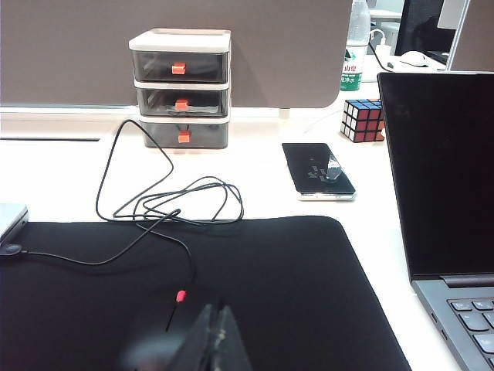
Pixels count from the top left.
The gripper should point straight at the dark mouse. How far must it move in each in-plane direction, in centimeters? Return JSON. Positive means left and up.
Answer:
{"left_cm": 6.1, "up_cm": -14.3}
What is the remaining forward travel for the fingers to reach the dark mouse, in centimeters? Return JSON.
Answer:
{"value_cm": 9.8}
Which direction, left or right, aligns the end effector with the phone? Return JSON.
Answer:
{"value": "right"}
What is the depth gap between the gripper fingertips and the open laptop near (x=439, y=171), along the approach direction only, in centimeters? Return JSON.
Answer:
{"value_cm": 22.2}
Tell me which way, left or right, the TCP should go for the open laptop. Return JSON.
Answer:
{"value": "right"}
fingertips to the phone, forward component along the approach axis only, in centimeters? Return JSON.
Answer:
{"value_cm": 35.7}
